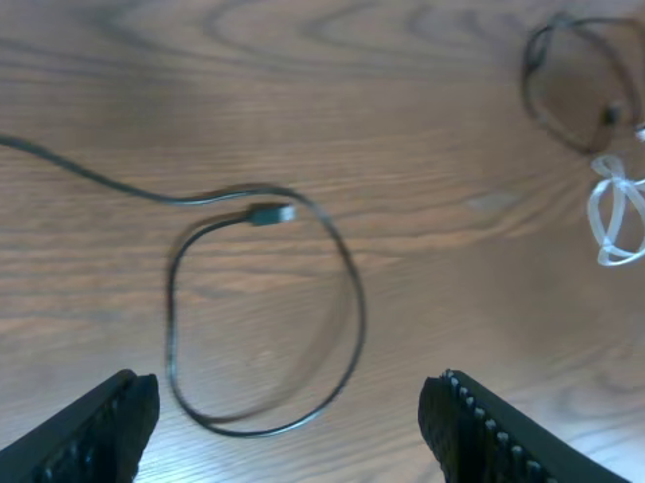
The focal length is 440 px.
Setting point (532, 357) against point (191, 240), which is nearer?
point (191, 240)

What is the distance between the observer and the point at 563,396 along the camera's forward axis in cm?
50.7

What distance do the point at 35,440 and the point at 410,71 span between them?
1.649 ft

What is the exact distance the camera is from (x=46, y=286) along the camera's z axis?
300 millimetres

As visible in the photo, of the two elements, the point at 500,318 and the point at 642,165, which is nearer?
the point at 500,318

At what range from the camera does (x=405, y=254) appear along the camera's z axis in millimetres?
445

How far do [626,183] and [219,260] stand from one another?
58.5 cm

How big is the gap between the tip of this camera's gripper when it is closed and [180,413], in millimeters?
271

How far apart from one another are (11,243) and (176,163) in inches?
5.35

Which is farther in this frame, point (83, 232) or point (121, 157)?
point (121, 157)

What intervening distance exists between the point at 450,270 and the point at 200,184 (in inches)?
10.61

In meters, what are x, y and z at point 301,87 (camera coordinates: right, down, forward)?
(-0.021, -0.150, 0.426)

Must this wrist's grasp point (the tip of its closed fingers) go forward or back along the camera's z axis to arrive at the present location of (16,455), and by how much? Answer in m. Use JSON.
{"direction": "back", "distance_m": 0.037}

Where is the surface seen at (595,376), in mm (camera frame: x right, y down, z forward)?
(322, 160, 536)

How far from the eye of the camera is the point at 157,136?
1.164ft

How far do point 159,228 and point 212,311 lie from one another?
0.080m

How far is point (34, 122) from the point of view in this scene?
31.5cm

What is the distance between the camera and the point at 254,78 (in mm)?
404

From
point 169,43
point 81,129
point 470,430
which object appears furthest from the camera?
point 169,43

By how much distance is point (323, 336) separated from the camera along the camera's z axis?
0.390m

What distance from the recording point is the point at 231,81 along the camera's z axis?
393mm

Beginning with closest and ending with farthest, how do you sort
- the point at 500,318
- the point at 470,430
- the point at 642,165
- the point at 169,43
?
the point at 470,430, the point at 169,43, the point at 500,318, the point at 642,165

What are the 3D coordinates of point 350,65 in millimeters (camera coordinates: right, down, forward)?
(28, -184, 457)

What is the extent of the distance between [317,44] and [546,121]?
1.069ft

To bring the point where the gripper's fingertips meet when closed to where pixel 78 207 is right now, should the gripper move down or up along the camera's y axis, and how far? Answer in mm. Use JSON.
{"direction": "up", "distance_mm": 60}

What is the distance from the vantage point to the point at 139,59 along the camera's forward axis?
0.359 meters

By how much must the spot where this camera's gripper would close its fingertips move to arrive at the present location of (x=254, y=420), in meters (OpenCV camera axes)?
(-0.048, 0.112, 0.255)
